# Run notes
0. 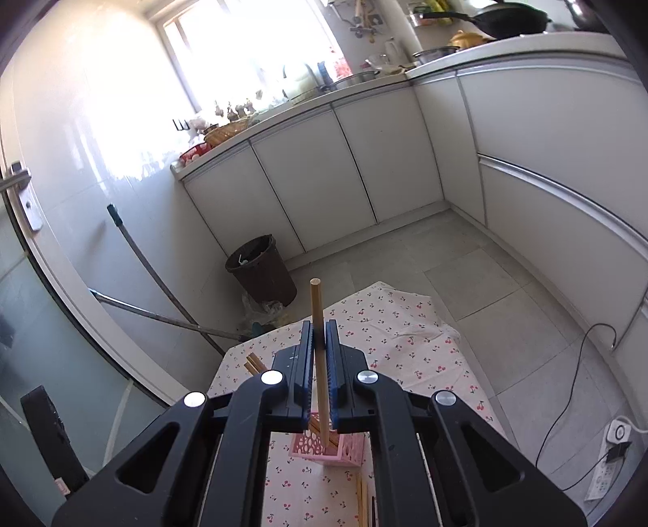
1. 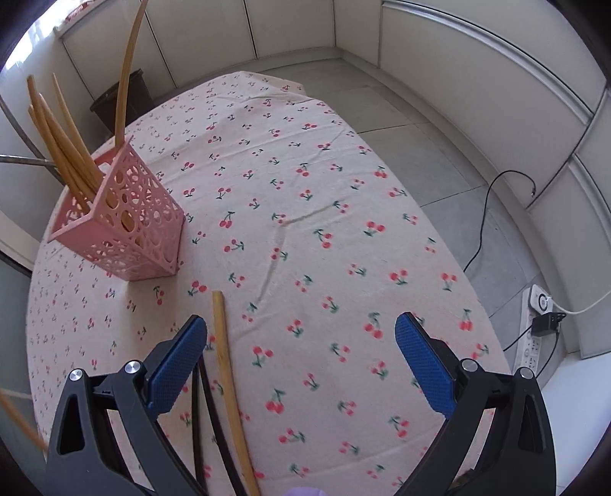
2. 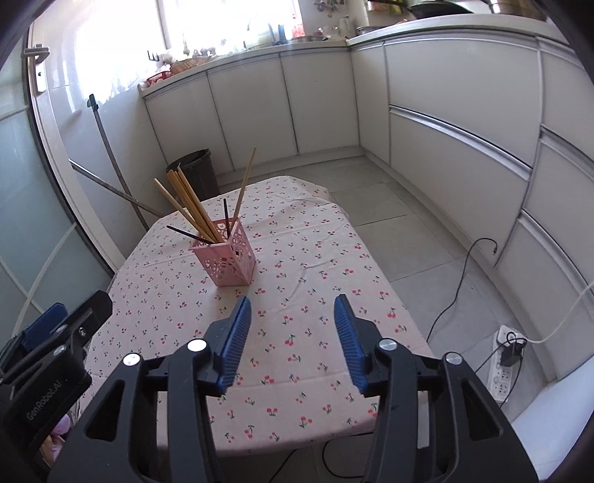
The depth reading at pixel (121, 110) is 70.6 cm.
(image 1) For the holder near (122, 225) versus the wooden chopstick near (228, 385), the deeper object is the wooden chopstick.
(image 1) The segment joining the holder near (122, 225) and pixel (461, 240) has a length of 57.2 cm.
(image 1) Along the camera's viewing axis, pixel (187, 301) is 17.1 cm out.
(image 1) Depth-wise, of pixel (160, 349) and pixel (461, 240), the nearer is pixel (160, 349).
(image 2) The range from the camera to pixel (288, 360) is 27.7 cm.
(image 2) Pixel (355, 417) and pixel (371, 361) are 21.0 cm apart.
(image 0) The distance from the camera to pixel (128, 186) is 68.2 cm.
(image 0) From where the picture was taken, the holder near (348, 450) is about 27.3 cm away.
